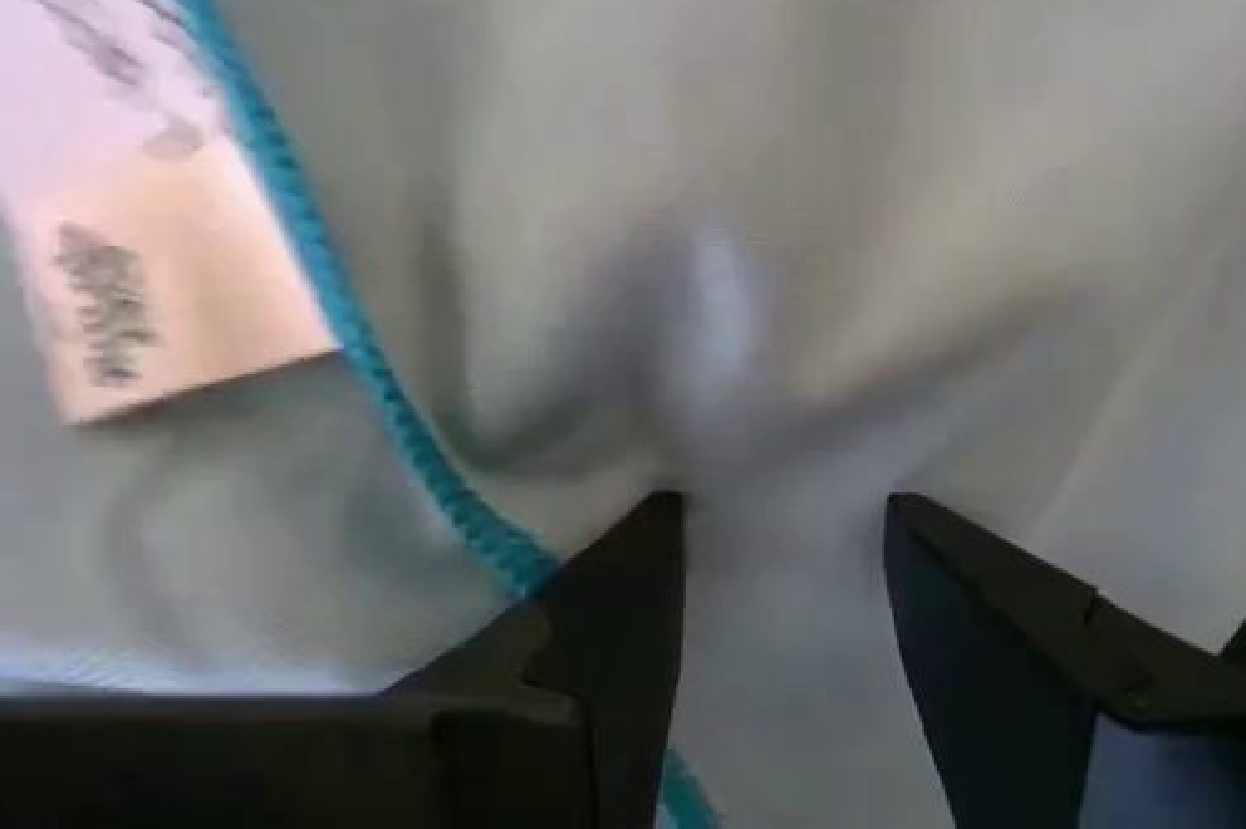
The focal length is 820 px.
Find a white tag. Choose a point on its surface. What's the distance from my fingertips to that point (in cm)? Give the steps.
Where the fingertips would meet: pixel (788, 527), depth ≈ 11.0 cm
White tag: pixel (66, 96), depth ≈ 10.8 cm
Forward = object depth - fingertip depth = 10.8 - 11.0 = -0.2 cm
Right of the fingertips ≈ -9.7 cm
Down from the fingertips ≈ -5.8 cm
Total distance = √(forward² + right² + down²) = √((-0.2)² + (-9.7)² + (-5.8)²) = 11.3 cm
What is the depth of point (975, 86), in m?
0.123
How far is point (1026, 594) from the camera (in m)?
0.075
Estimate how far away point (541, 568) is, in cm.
11.4
